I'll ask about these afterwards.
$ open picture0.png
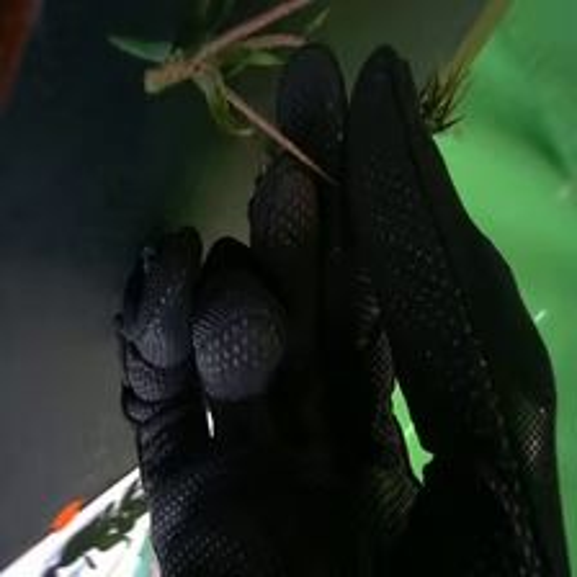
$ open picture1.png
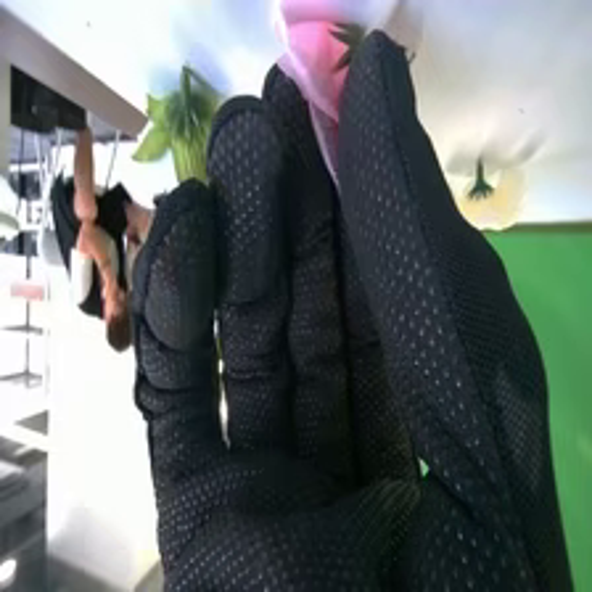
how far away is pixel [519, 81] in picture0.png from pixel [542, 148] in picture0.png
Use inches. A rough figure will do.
I'd say 6 inches.
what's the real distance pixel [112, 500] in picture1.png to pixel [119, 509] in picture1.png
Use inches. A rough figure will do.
Close to 4 inches.
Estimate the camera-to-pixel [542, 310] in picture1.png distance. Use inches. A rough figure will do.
It's 38 inches away.
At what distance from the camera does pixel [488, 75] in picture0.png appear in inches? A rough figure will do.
Around 42 inches.
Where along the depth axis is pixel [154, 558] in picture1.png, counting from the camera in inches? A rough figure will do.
Estimated at 110 inches.
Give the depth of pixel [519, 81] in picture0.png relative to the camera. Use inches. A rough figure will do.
It's roughly 41 inches from the lens.
